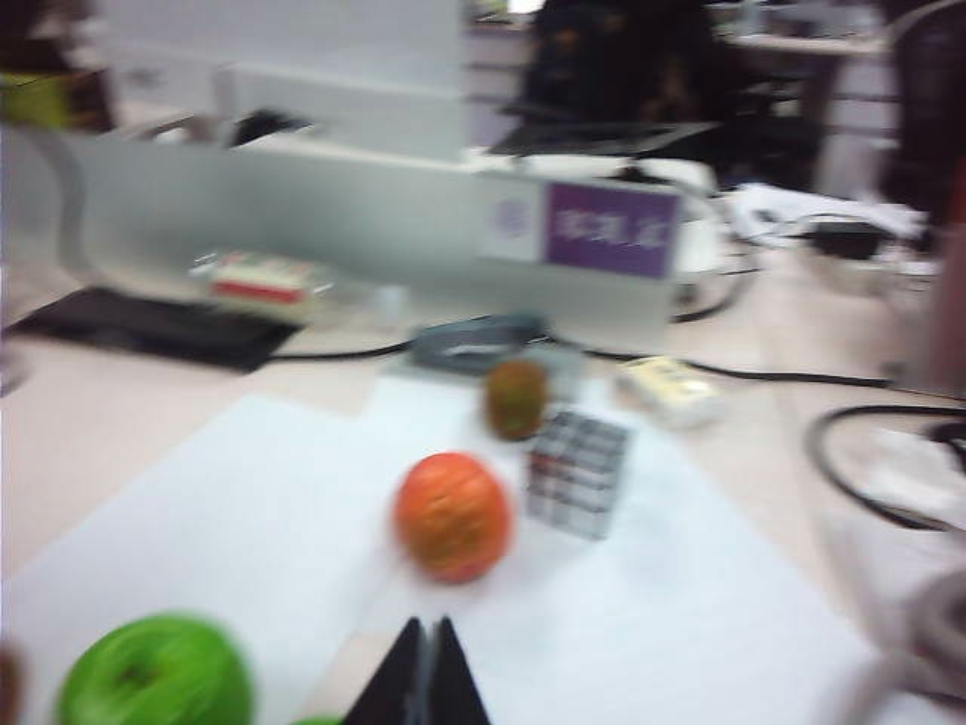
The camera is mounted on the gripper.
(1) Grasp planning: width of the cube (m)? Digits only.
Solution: 0.060
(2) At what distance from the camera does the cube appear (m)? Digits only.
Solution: 0.450
